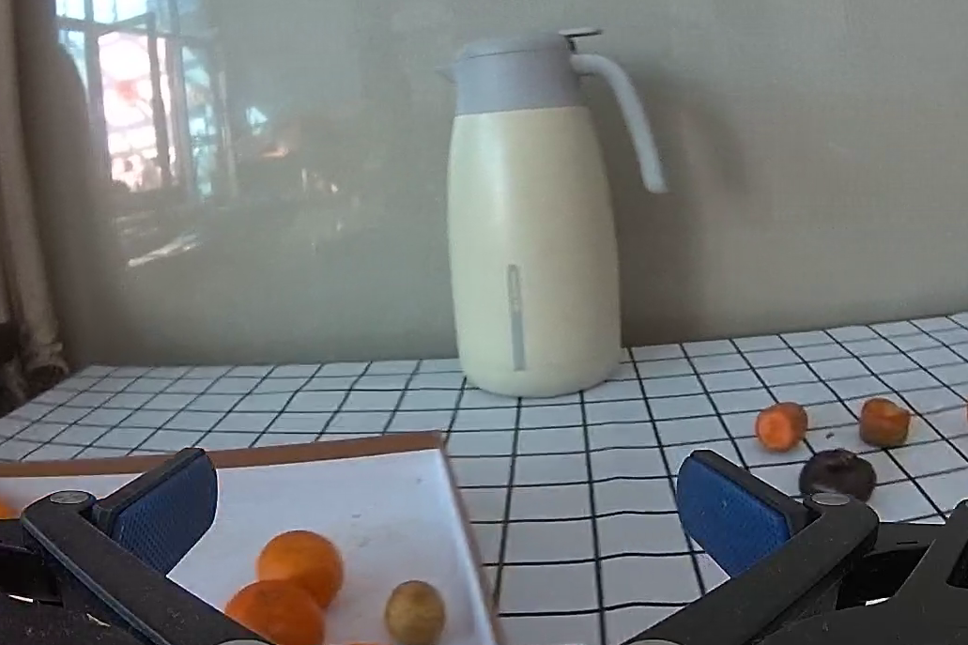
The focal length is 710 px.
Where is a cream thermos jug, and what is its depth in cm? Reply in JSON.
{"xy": [535, 221], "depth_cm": 50.4}
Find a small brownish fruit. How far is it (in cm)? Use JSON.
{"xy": [415, 610], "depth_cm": 26.0}
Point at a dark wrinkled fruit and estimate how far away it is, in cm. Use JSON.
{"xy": [837, 474], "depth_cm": 31.6}
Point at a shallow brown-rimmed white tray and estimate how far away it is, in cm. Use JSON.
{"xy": [357, 498], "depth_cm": 37.7}
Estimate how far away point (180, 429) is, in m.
0.523
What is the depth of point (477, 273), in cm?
52.4
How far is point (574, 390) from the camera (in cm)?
52.9
